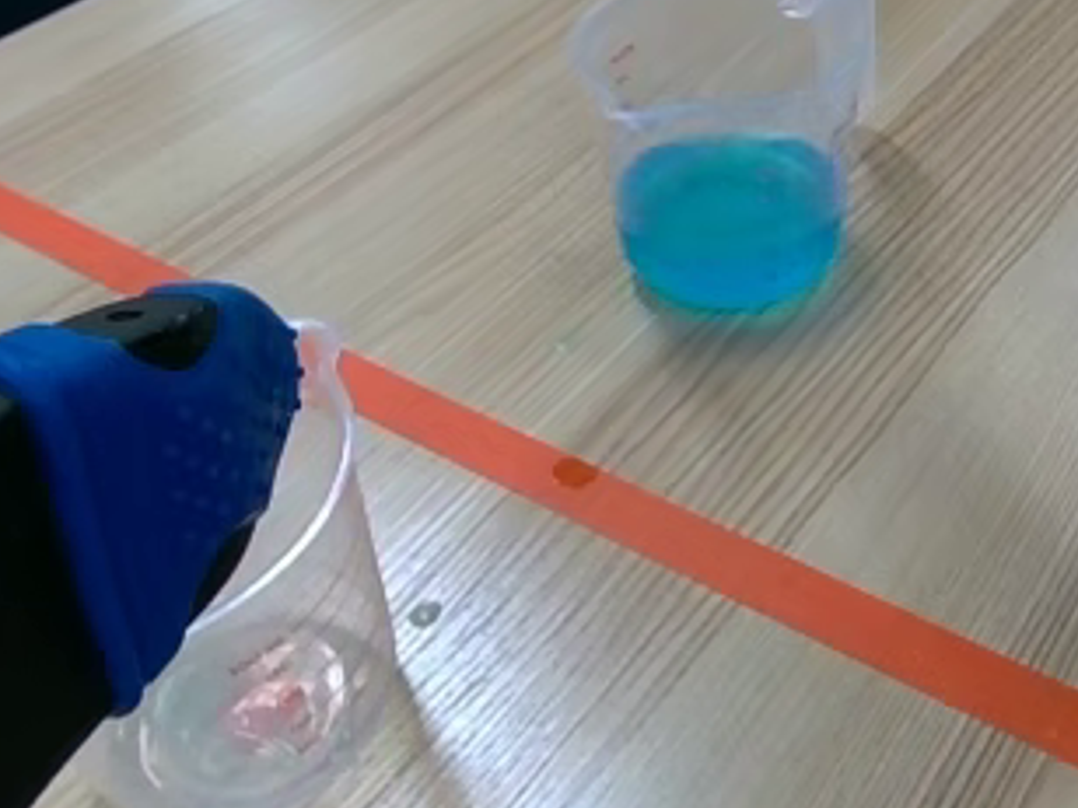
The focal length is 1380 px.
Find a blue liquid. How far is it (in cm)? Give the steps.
Pixel: (733, 222)
Edges: (621, 223), (841, 223)
Span in pixels = 841 - 621 = 220 px
Physical span ~ 7.1 cm
Depth = focal length * physical span / span in pixels = 1380 * 7.1 / 220 = 44.5 cm
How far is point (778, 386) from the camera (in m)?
0.422
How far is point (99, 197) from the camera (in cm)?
52.9
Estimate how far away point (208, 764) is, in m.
0.300
